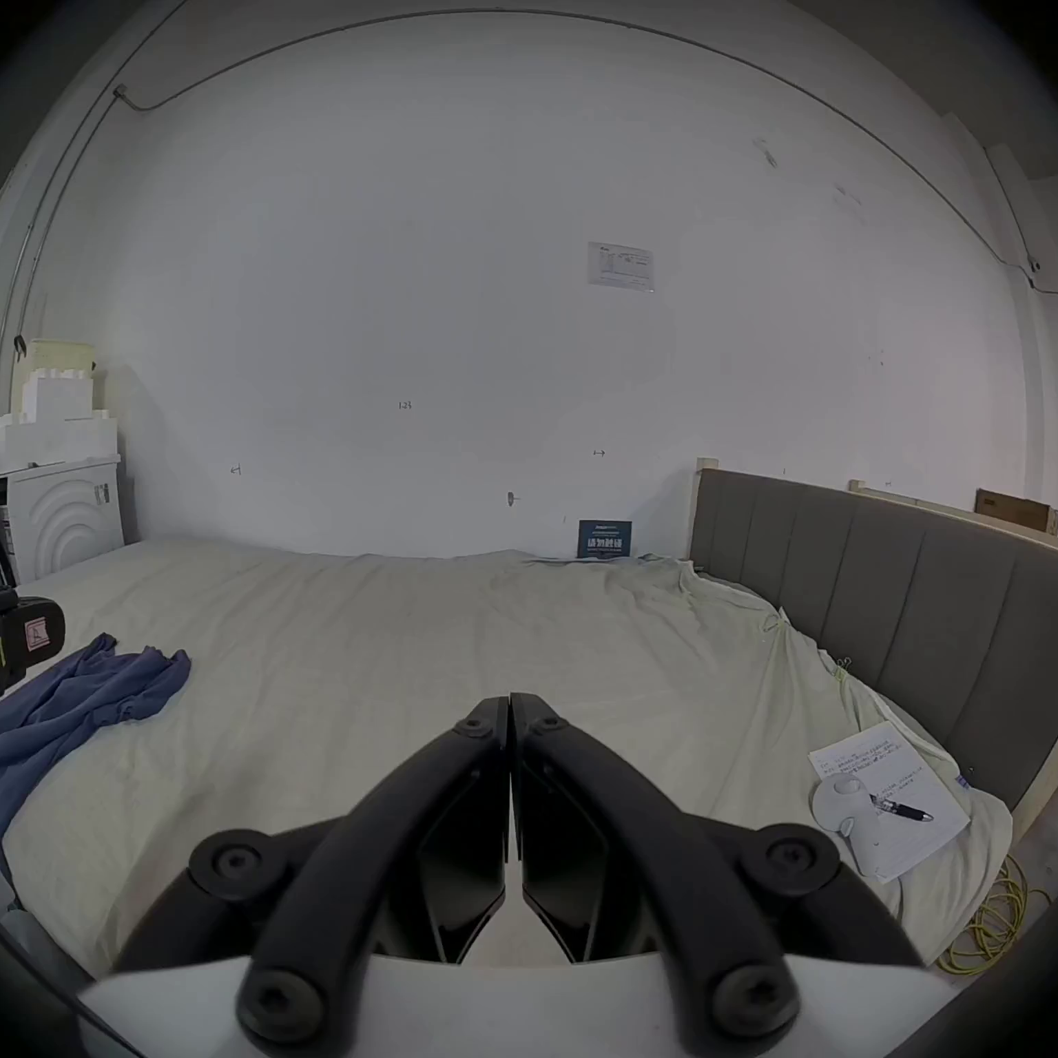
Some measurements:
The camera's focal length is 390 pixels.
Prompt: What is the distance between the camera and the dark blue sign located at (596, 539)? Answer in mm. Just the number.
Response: 1256

